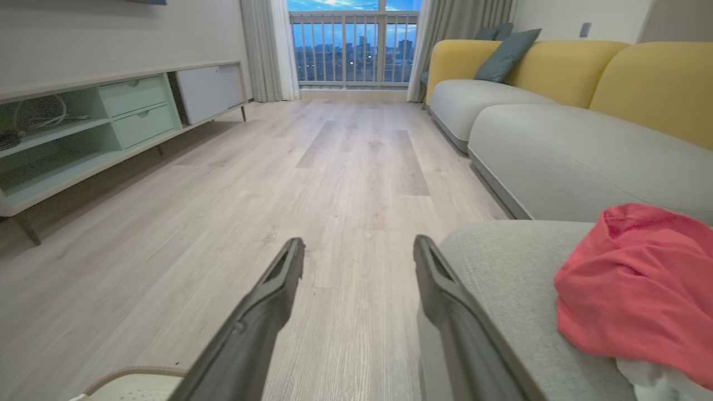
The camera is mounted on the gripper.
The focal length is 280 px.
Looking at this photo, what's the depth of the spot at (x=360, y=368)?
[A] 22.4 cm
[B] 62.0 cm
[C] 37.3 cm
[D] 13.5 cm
B

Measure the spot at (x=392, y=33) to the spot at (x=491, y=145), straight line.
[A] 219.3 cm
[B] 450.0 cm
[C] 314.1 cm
C

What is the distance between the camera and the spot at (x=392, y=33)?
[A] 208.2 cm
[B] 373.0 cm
B

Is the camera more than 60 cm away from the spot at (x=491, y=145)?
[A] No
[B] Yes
B

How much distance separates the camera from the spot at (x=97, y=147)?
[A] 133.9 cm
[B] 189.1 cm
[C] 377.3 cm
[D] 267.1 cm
A

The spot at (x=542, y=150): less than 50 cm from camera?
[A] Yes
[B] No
B

